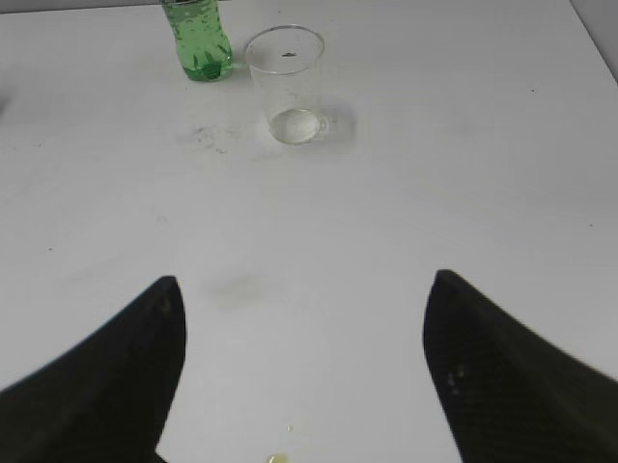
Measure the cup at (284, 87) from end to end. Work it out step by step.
True span ≈ 10.8 cm
Endpoints: (284, 25), (285, 143)
Span in the image = √((285 − 284)² + (143 − 25)²) = 118 px
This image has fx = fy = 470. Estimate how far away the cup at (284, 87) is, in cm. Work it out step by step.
Distance from the camera = focal length × true span ÷ span in the image = 470 × 10.8 ÷ 118 = 43.0 cm
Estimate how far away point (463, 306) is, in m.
0.10
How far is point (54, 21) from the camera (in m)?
0.65
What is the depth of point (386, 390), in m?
0.33
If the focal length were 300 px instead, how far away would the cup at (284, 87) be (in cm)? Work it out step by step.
Distance from the camera = focal length × true span ÷ span in the image = 300 × 10.8 ÷ 118 = 27.5 cm
